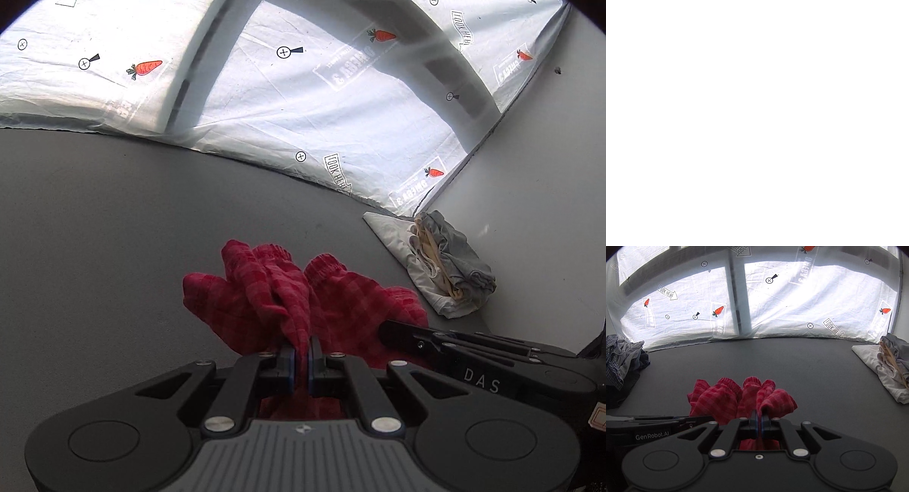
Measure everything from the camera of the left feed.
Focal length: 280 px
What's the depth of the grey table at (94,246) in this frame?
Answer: 27.4 cm
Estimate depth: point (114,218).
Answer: 31.7 cm
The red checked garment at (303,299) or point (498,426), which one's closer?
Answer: point (498,426)
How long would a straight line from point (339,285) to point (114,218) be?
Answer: 31.6 cm
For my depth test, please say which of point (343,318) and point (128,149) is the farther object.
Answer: point (128,149)
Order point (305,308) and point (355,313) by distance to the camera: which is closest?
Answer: point (305,308)
